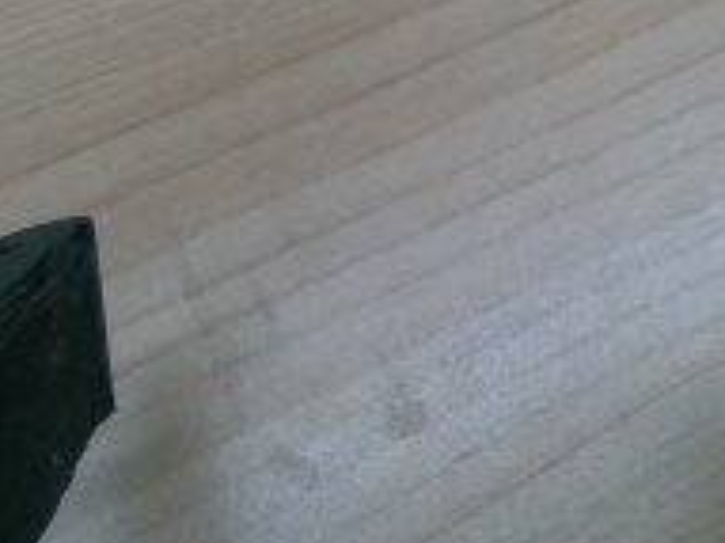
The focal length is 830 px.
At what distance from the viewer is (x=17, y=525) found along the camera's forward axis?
77mm

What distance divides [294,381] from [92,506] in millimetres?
31

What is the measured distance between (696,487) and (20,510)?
82mm

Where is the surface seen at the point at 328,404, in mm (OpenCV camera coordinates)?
(-5, 18, 115)

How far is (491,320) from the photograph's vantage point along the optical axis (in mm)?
119

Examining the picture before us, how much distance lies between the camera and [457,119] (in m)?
0.13

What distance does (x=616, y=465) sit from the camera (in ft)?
0.36

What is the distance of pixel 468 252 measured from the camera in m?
0.12

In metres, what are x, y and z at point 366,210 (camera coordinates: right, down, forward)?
(0.001, -0.009, 0.126)

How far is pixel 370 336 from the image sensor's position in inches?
4.67

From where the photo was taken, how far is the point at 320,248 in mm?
124

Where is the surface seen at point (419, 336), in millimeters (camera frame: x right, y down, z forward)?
(8, 9, 118)

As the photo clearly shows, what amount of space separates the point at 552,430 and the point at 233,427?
4.3 centimetres

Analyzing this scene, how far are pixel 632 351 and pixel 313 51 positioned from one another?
7.0 cm

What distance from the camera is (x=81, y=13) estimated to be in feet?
0.47

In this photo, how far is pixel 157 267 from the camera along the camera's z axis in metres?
0.12

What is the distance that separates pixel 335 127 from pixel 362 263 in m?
0.02

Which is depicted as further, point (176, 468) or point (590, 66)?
point (590, 66)

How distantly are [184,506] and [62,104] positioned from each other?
68 mm

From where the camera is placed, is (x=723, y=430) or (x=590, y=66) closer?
(x=723, y=430)
